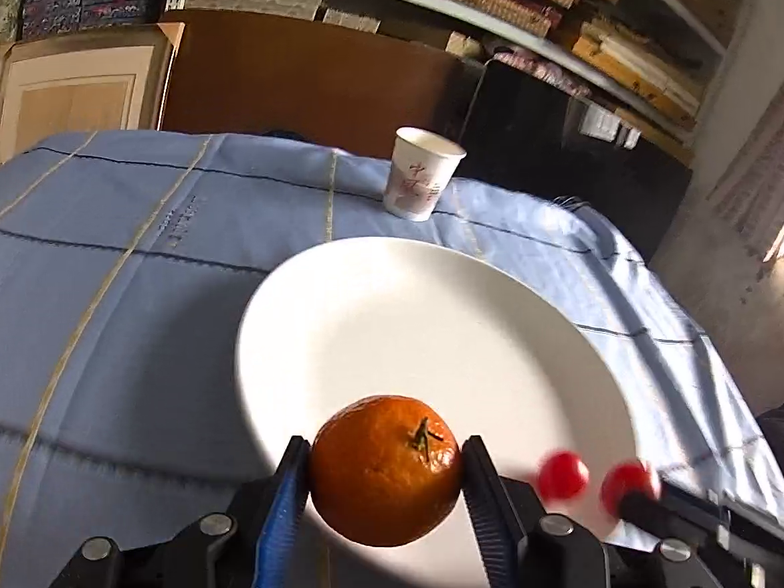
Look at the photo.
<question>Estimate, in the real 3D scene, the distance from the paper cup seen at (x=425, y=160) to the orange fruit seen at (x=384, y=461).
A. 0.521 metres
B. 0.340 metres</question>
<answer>B</answer>
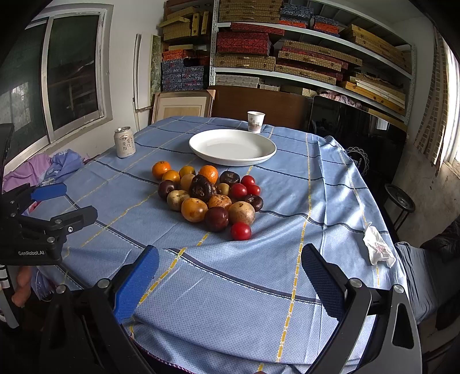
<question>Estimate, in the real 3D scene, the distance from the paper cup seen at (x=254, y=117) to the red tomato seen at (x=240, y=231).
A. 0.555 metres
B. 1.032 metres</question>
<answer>A</answer>
